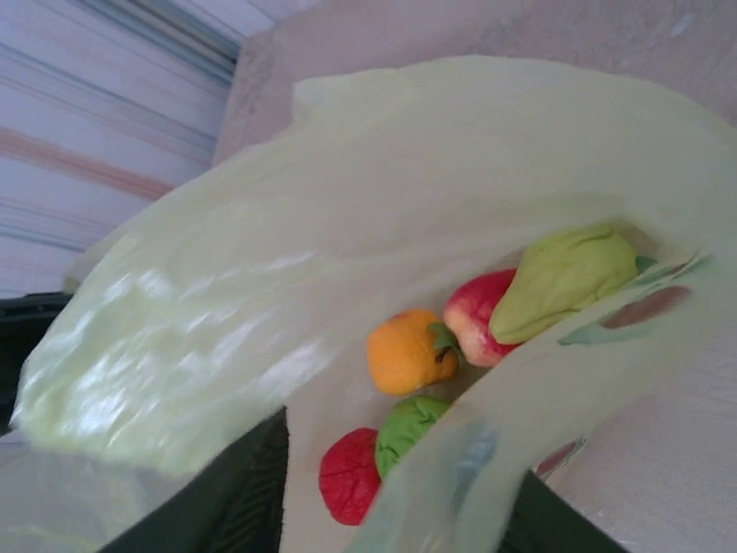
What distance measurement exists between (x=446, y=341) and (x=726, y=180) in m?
0.205

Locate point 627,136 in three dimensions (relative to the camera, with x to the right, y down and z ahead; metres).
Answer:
(0.183, -0.096, 0.315)

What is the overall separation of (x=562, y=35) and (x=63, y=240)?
679 millimetres

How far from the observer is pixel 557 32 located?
13.66 inches

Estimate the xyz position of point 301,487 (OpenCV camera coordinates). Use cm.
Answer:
(-6.3, 20.8, 43.8)

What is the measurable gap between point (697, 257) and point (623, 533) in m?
0.168

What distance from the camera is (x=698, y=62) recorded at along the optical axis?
0.278 meters

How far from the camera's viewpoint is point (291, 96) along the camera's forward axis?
59.7 cm

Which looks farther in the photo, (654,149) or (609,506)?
(654,149)

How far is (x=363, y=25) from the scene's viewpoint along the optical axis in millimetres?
520

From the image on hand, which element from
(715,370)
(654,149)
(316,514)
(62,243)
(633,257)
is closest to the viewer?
(715,370)

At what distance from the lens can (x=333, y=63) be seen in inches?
21.53

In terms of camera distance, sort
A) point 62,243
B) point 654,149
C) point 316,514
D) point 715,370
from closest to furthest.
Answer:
1. point 715,370
2. point 654,149
3. point 316,514
4. point 62,243

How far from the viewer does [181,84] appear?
737 mm

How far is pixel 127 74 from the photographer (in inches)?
26.81

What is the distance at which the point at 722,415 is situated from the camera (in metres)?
0.237

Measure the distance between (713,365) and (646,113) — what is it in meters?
0.176

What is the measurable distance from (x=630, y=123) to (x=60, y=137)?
70.0 cm

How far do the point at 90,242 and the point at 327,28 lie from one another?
0.464m

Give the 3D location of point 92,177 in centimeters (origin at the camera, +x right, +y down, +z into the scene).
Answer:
(-40.5, -14.2, 66.8)

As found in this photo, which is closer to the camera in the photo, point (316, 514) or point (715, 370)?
point (715, 370)

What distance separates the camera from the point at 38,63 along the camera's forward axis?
606mm
